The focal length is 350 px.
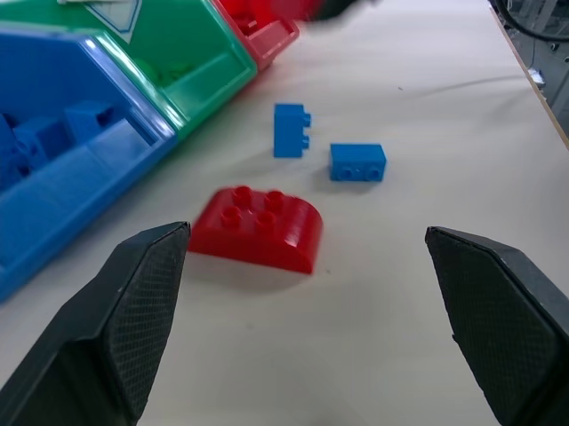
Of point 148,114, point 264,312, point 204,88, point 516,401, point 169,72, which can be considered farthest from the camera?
point 169,72

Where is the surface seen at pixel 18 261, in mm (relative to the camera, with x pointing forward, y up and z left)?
(120, -16, 92)

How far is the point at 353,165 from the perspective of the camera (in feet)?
0.651

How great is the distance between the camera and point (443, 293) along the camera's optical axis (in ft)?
0.308

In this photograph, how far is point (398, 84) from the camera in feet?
1.039

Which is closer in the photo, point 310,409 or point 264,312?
point 310,409

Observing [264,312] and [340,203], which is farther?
[340,203]

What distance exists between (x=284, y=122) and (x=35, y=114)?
14.0 cm

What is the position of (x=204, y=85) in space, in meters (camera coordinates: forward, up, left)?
(0.224, 0.083, 0.052)

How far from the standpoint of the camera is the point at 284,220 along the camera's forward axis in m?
0.153

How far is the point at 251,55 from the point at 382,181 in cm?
14.8

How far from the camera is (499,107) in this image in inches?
10.92

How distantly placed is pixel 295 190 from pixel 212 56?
13.6cm

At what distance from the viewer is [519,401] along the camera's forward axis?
6.4 cm

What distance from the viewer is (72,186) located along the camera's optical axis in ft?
0.464

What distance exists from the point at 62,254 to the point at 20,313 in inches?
1.26

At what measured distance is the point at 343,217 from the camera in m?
0.181

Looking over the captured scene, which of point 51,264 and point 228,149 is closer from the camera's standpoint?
point 51,264

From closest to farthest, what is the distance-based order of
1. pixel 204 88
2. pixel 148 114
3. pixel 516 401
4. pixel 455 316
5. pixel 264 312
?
pixel 516 401 < pixel 455 316 < pixel 264 312 < pixel 148 114 < pixel 204 88

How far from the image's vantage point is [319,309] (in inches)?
5.47

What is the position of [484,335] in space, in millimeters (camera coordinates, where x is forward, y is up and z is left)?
(74, -26, -43)

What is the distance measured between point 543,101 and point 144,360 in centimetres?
34.6

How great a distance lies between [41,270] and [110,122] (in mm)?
78
